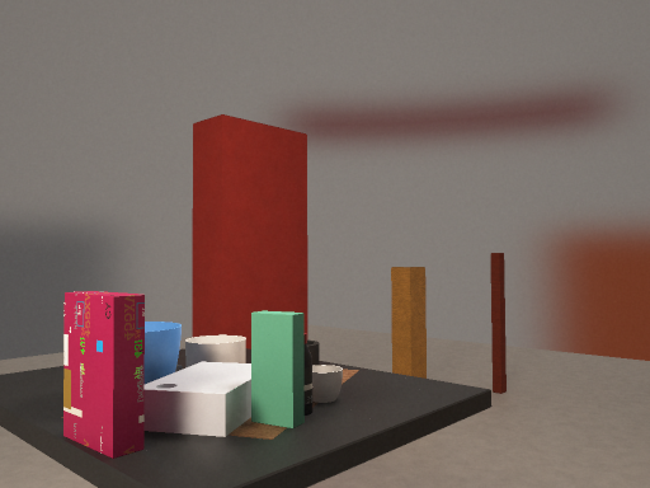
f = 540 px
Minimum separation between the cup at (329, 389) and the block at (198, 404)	4.4 cm
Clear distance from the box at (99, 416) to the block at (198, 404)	3.0 cm
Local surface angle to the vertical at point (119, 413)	0°
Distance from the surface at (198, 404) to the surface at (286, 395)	10.7 cm
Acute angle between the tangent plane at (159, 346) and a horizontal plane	84°
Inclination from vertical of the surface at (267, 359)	0°
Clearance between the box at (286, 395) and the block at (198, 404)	0.9 cm
